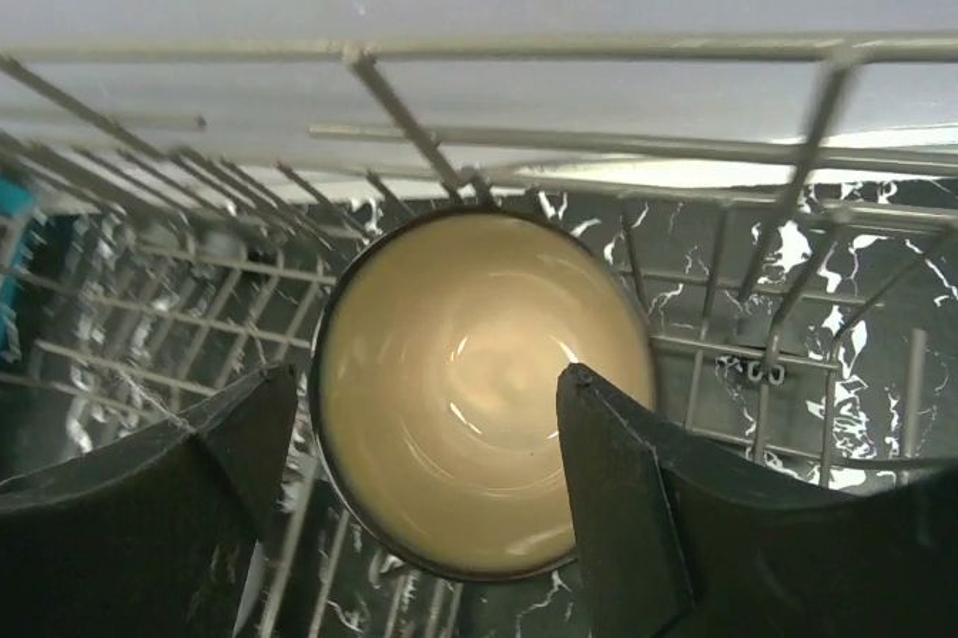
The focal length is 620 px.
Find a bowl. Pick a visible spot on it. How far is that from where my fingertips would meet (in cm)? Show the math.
Where the fingertips would meet: at (421, 375), depth: about 14.9 cm
Bowl: at (476, 302), depth: about 23.6 cm
Forward = object depth - fingertip depth = 23.6 - 14.9 = 8.7 cm
Right of the fingertips: about 1.6 cm
Down from the fingertips: about -1.8 cm
Distance = sqrt(forward^2 + right^2 + down^2) = sqrt(8.7^2 + 1.6^2 + (-1.8)^2) = 9.0 cm
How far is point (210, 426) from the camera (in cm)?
9.8
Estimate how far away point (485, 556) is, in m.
0.202
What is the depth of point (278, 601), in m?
0.354
